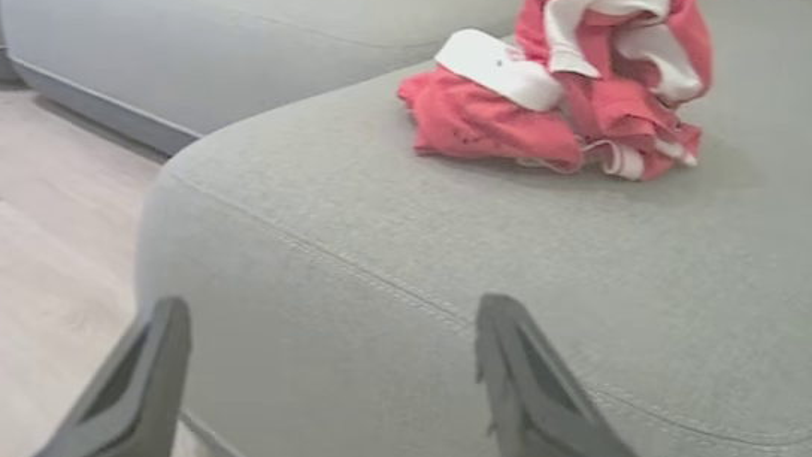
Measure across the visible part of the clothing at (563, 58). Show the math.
True size ≈ 18.8 cm
Opposite edges: (444, 44), (712, 76)
Size in the image = √((712 - 444)² + (76 - 44)²) = 270 px
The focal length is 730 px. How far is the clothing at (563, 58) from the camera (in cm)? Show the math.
Depth = focal length · true size / size in the image = 730 · 18.8 / 270 = 50.8 cm
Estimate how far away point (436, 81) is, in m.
0.539
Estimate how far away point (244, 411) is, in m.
0.575
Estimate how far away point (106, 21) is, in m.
1.347
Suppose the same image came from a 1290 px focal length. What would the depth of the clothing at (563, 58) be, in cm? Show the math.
Depth = focal length · true size / size in the image = 1290 · 18.8 / 270 = 89.8 cm
